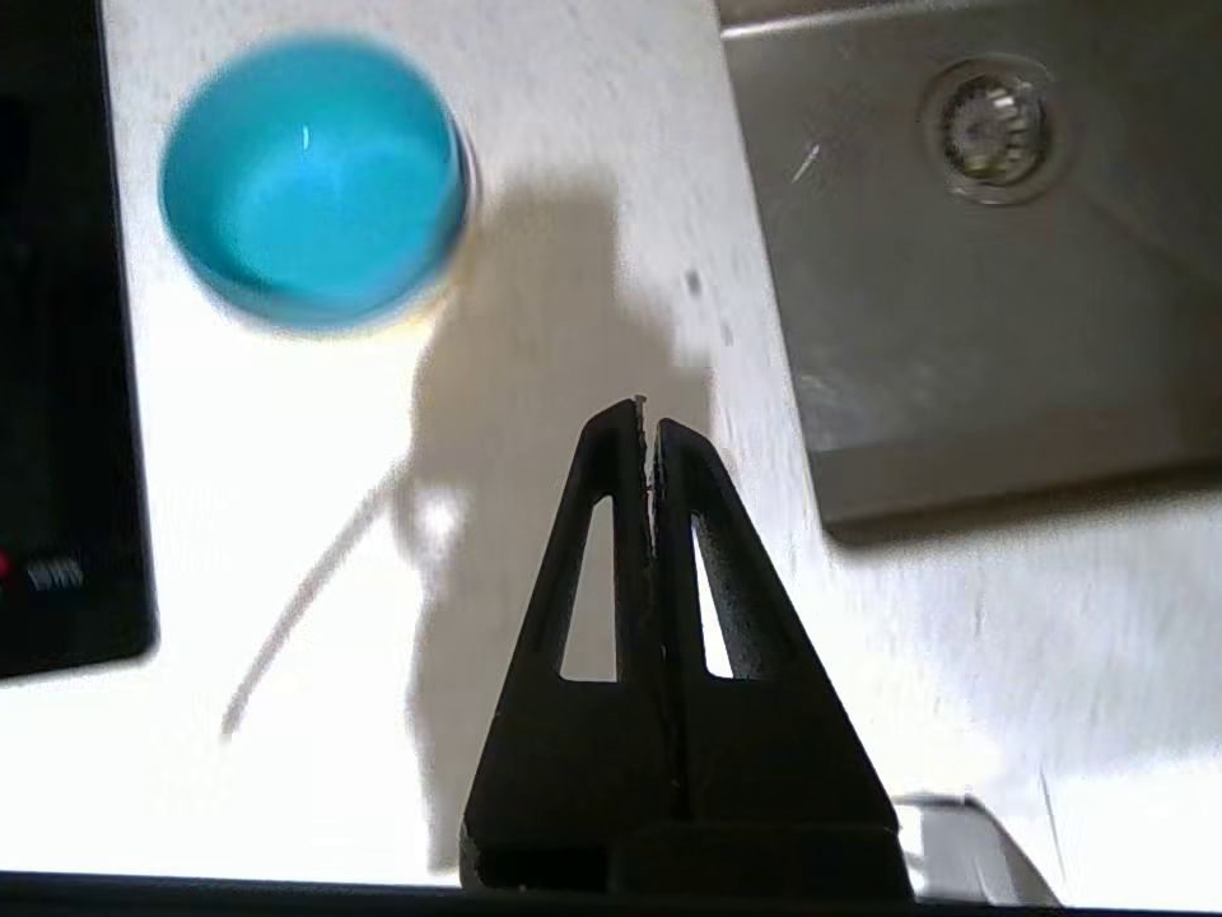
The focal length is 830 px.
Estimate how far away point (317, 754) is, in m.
0.339
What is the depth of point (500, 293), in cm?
36.2
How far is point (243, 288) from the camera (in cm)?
32.3
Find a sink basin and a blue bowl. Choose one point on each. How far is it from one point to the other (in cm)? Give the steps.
Sink basin: pixel (1016, 255), depth ≈ 37.1 cm
Blue bowl: pixel (316, 178), depth ≈ 34.8 cm
Gap across the image ≈ 30.8 cm
Depth gap = 37.1 − 34.8 = 2.3 cm
Distance = √(gap across the image² + depth gap²) = √(30.8² + 2.3²) = 30.9 cm
